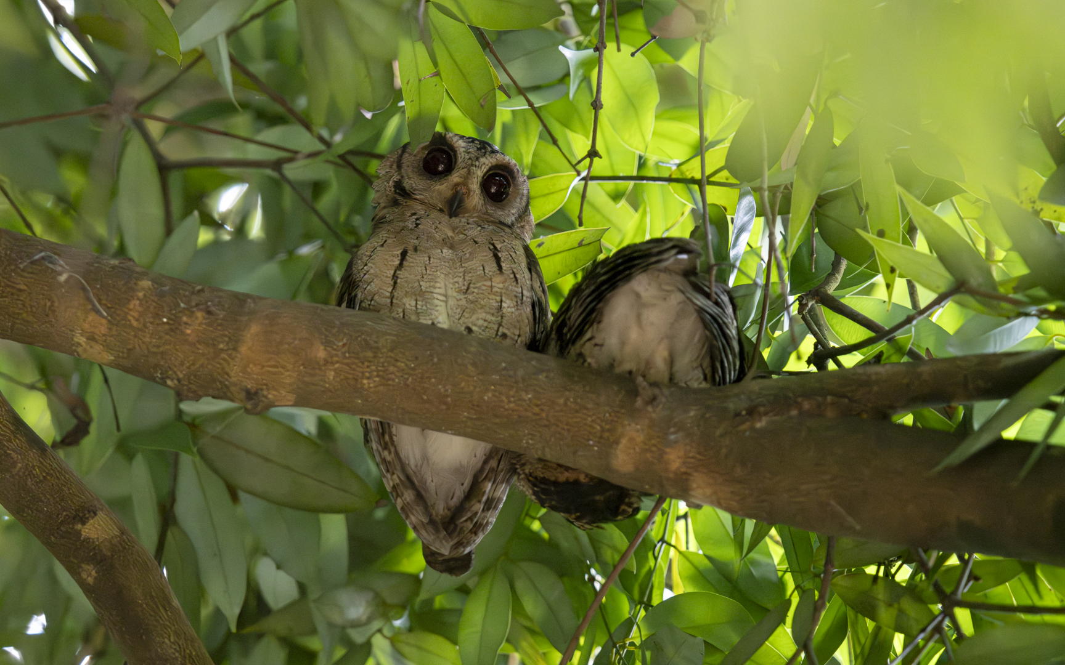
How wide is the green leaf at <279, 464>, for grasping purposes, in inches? I'd estimate 1.5 inches.
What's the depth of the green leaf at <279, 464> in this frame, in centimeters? 48.0 centimeters, roughly.
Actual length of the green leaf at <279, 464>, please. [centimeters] Maybe 9.8 centimeters.
